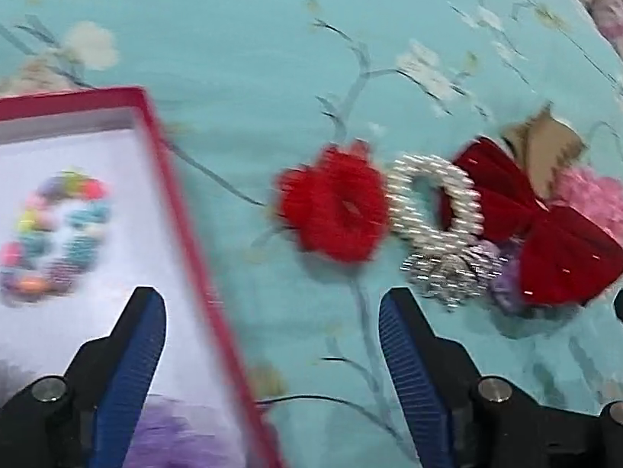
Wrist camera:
Which direction, right or left, in the image should the red velvet bow at column 570, row 260 be carried to place it onto the red chiffon flower at column 333, row 201? left
Which side, left or right, should the arm veer to avoid clipping the red velvet bow at column 570, row 260? left
